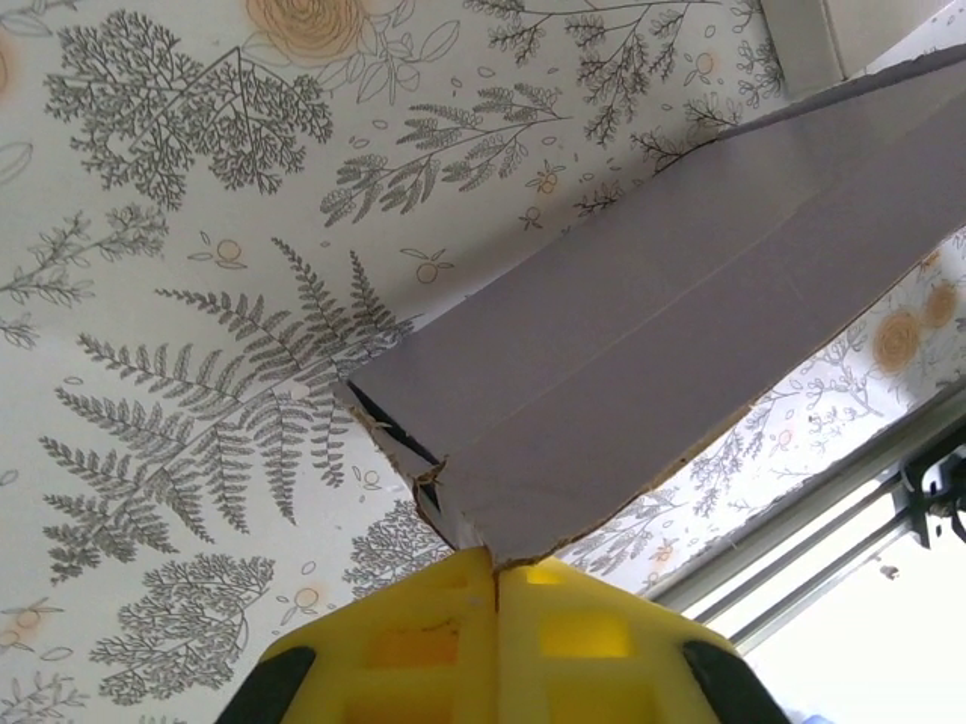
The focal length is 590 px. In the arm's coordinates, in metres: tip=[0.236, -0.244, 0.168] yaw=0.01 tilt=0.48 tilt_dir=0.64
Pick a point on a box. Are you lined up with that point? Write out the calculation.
Box: pixel (826, 38)
Going straight down, the gripper lands at: (463, 534)
Gap right in the picture ≈ 0.206 m
Gap up in the picture ≈ 0.142 m
Picture right, in the arm's axes = (cos(yaw), sin(yaw)) = (cos(0.01), sin(0.01)) = (1.000, 0.010)
Picture up, in the arm's axes = (-sin(yaw), cos(yaw)) = (-0.010, 1.000)
Move = gap right × picture right + gap up × picture up = 0.206 × (1.000, 0.010) + 0.142 × (-0.010, 1.000) = (0.205, 0.144) m
New position = tip + move = (0.236, -0.244) + (0.205, 0.144) = (0.441, -0.100) m
Distance to move = √(0.205² + 0.144²) = 0.251 m
Lined up (within 0.02 m)? 0.251 ≥ 0.02, so no
